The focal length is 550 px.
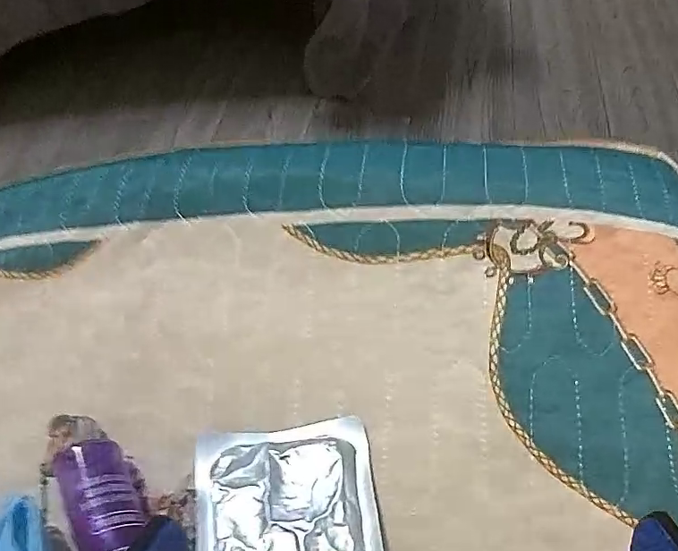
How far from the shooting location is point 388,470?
19.8 cm

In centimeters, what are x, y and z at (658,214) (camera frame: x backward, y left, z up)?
(-23.6, -15.4, 3.6)

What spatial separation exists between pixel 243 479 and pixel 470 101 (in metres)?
0.570

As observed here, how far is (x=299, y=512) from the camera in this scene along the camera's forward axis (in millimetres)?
181

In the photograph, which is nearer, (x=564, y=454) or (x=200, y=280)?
(x=564, y=454)

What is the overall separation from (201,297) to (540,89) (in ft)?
1.851

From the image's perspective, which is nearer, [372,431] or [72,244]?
[372,431]

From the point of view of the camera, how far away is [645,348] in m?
0.203

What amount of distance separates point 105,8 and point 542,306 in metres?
0.708

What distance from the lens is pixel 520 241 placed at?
235mm

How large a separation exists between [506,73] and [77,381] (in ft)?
2.072

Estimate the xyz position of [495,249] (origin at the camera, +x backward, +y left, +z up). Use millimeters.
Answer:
(-236, -68, 13)

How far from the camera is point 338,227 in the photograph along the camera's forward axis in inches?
9.99

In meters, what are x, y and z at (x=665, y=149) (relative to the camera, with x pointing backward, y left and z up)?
(-0.575, -0.387, 0.170)

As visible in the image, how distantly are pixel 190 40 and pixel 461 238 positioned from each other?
73.4cm

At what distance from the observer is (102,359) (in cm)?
24.5

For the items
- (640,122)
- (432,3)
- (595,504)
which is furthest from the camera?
(432,3)

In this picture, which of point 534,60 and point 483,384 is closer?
point 483,384

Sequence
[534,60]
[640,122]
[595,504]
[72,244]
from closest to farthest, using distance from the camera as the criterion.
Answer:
1. [595,504]
2. [72,244]
3. [640,122]
4. [534,60]

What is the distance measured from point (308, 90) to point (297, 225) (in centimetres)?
48.3

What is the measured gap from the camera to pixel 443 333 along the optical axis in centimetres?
22.2

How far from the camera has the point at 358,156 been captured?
0.269 m

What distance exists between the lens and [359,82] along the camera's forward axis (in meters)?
0.673
